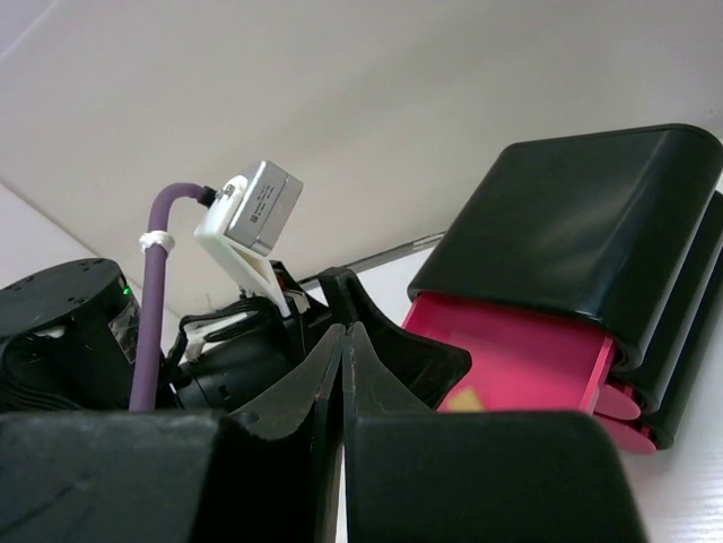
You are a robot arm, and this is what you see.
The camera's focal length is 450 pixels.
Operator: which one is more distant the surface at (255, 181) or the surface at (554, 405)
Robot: The surface at (554, 405)
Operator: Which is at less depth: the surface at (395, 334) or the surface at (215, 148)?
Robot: The surface at (395, 334)
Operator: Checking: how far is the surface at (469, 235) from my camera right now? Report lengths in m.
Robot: 0.385 meters
